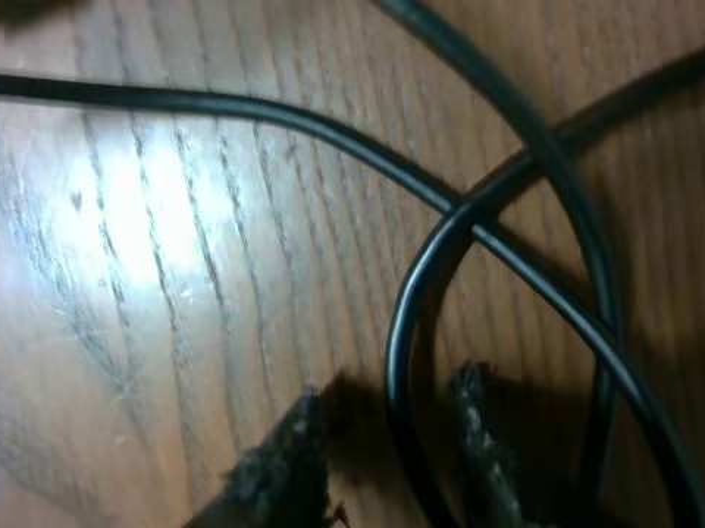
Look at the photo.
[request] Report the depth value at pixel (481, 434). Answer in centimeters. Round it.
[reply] 8cm from the camera.
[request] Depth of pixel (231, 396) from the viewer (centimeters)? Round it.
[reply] Looks like 10cm.
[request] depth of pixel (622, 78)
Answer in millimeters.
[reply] 84mm from the camera.
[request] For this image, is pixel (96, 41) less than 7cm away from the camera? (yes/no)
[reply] no
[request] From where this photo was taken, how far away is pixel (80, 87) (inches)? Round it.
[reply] About 4in.
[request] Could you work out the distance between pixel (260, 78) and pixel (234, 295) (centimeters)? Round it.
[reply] Roughly 4cm.
